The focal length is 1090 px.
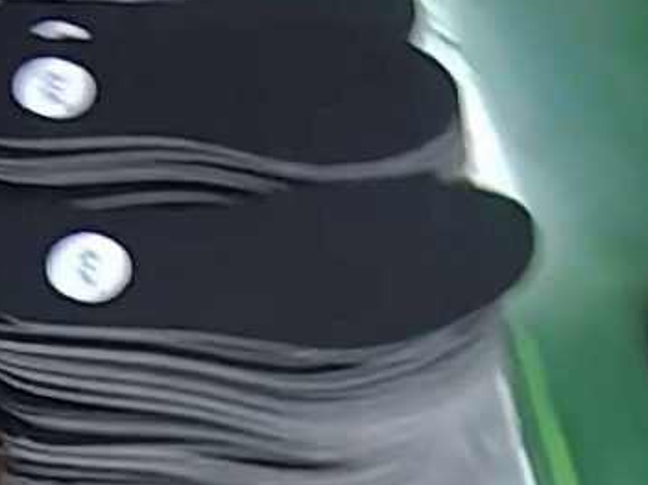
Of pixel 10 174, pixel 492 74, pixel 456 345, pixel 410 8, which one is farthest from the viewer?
pixel 492 74

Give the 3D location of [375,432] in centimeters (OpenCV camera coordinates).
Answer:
(2.1, 7.6, 43.5)

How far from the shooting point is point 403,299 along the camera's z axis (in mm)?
411

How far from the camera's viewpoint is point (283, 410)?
0.43 metres

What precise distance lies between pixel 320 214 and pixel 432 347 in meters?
0.07

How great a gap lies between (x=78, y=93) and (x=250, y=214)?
0.09m

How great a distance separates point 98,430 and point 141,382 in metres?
0.04

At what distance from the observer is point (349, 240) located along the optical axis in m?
0.43

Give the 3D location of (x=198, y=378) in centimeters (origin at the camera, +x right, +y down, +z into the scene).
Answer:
(-4.8, 5.2, 42.3)

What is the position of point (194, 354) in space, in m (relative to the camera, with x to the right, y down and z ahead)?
(-0.048, 0.042, 0.414)

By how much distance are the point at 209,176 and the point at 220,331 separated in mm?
77

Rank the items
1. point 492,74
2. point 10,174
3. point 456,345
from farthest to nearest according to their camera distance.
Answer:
point 492,74 > point 10,174 > point 456,345

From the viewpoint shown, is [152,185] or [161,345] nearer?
[161,345]

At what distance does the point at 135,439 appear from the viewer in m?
0.46

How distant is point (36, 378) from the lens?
17.12 inches

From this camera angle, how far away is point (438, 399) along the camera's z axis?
0.43m

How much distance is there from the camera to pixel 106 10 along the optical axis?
52.0 cm

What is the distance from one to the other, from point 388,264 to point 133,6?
192 mm

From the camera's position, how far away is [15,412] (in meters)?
0.45

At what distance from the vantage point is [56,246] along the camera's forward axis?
0.42 m

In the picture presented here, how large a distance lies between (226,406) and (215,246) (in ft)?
0.21

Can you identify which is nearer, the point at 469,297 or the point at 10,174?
the point at 469,297
